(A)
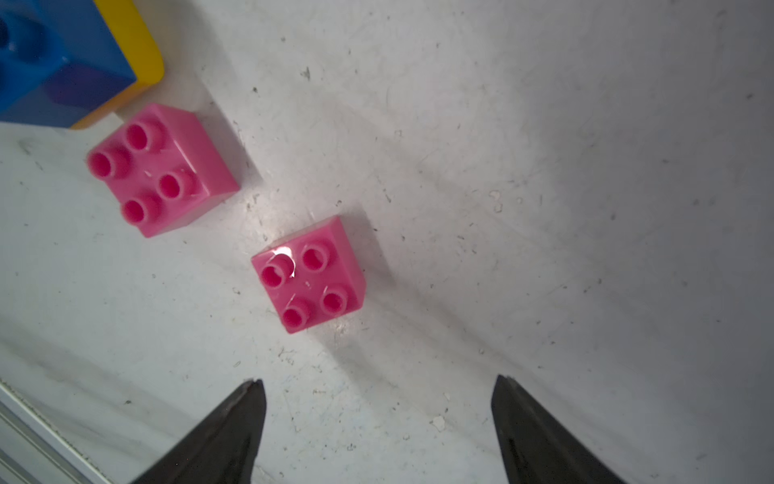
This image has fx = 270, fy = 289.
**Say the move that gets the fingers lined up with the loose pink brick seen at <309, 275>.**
To aim the arm at the loose pink brick seen at <309, 275>, jog it 2.4 cm left and 3.5 cm up.

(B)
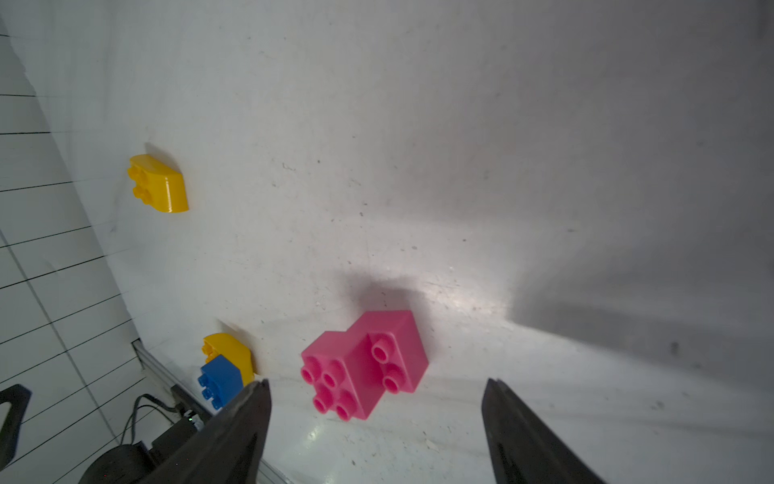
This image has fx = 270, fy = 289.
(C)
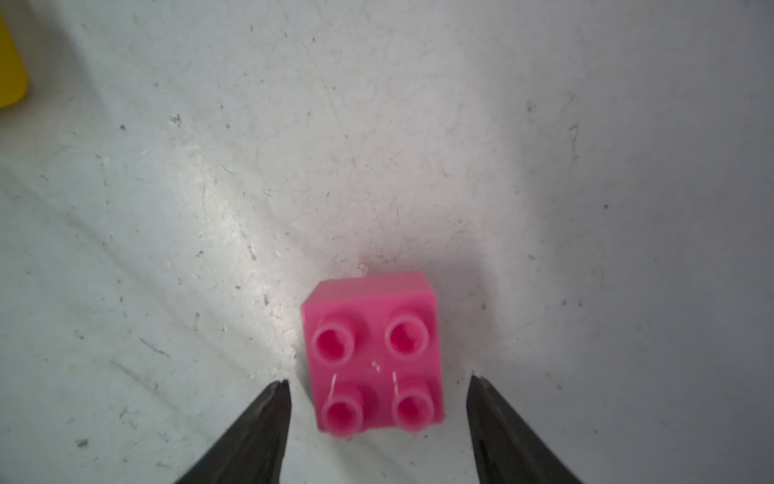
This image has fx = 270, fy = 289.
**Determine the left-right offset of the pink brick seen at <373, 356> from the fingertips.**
Laterally, the pink brick seen at <373, 356> lies away from the gripper tips by 0.1 cm left.

